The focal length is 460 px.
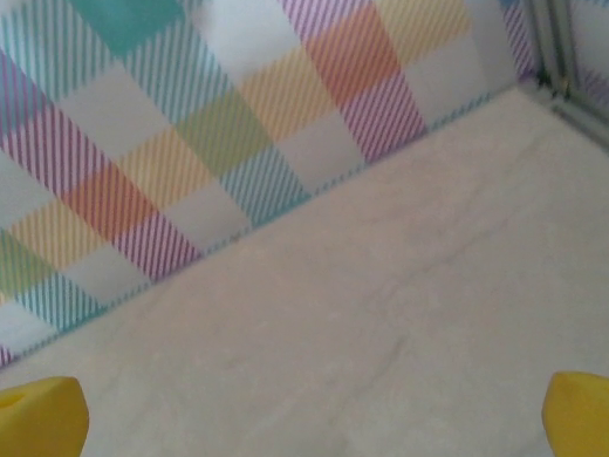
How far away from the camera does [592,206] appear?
0.388 m

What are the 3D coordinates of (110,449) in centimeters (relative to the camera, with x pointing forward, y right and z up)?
(47.3, -20.0, -22.8)

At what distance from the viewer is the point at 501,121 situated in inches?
20.17

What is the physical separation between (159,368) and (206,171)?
0.783 feet

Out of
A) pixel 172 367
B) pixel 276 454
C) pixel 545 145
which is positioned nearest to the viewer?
pixel 276 454

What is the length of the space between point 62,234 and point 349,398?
0.432m

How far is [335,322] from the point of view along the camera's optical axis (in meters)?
0.441

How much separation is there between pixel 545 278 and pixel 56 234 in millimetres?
562

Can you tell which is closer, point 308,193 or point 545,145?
point 545,145

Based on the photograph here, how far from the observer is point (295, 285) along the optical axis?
0.500 meters

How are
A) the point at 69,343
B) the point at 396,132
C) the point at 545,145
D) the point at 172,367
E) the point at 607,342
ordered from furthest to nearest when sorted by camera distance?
the point at 69,343 > the point at 396,132 > the point at 172,367 > the point at 545,145 > the point at 607,342

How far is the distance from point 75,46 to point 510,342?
1.599 ft

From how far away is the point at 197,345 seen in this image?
0.513 metres

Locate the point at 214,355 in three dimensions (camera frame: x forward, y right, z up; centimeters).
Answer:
(48.8, -9.5, -13.5)

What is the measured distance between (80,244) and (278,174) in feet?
0.915

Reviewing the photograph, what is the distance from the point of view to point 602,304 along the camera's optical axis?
0.332 meters

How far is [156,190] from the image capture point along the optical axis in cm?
57.8

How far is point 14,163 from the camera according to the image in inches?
20.73

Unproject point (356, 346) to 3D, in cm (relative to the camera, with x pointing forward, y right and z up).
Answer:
(41.1, 4.7, -10.5)

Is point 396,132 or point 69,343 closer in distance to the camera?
point 396,132

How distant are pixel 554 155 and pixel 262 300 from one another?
333mm

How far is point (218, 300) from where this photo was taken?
0.546 metres
